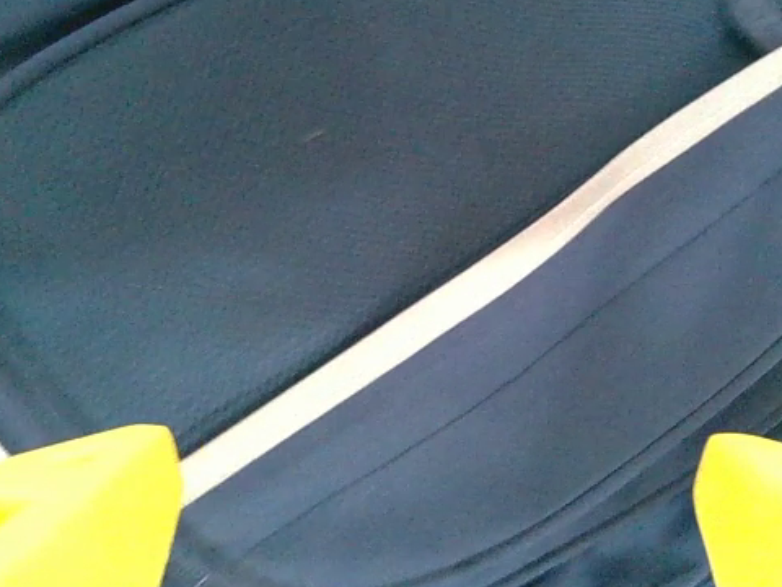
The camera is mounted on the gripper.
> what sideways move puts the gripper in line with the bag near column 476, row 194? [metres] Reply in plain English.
To line the gripper up with the bag, it needs to move 0.010 metres right.
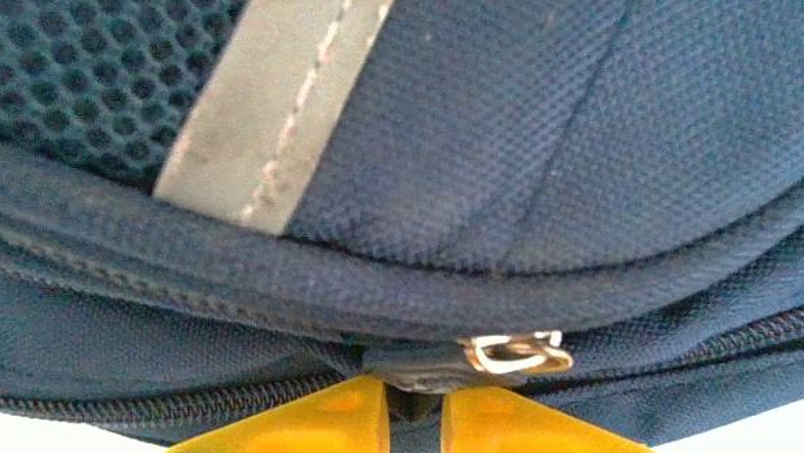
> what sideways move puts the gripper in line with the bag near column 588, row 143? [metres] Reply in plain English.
To line the gripper up with the bag, it needs to move 0.020 metres right.
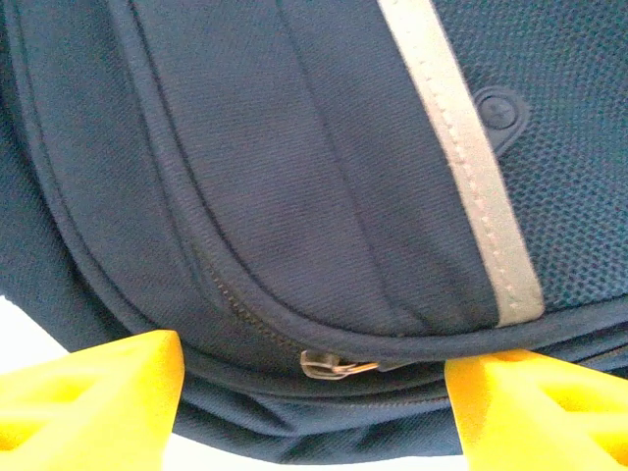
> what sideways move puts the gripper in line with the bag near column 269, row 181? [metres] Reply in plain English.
To line the gripper up with the bag, it needs to move 0.010 metres left.
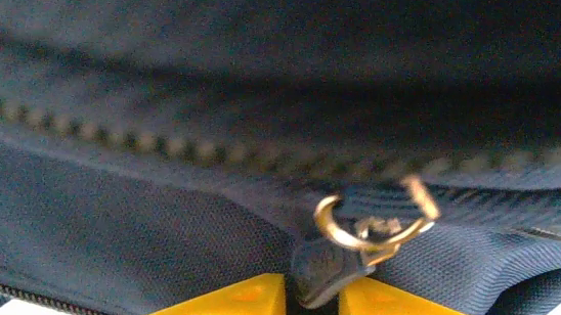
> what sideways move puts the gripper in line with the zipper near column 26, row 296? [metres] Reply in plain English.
To line the gripper up with the zipper near column 26, row 296, it needs to move 0.082 metres left.
